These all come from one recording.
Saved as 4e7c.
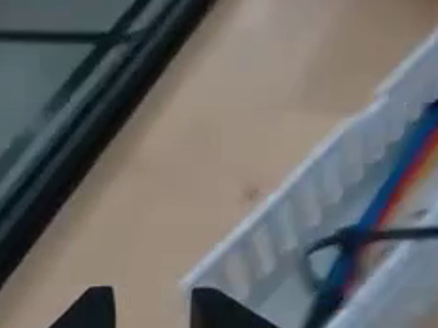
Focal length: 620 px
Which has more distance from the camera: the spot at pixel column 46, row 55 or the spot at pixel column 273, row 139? the spot at pixel column 46, row 55
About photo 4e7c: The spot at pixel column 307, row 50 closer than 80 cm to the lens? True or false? true
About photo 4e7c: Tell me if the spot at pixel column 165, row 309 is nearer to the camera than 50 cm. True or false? true
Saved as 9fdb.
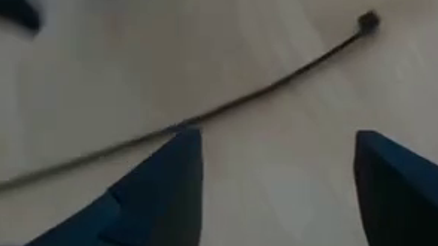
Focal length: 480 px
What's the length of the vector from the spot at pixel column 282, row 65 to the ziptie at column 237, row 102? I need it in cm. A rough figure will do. 2 cm
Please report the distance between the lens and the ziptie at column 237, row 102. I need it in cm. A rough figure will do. 19 cm
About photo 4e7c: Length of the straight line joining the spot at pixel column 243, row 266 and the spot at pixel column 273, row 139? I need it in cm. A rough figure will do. 9 cm
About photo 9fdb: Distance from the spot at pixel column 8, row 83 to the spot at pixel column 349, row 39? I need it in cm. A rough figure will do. 16 cm
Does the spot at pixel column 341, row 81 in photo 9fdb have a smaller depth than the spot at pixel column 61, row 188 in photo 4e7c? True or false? true
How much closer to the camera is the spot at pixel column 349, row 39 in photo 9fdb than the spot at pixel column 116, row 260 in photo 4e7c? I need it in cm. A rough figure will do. 9 cm
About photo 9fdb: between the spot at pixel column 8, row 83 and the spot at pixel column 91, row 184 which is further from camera the spot at pixel column 8, row 83
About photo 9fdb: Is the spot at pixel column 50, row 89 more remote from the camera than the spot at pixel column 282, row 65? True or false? true
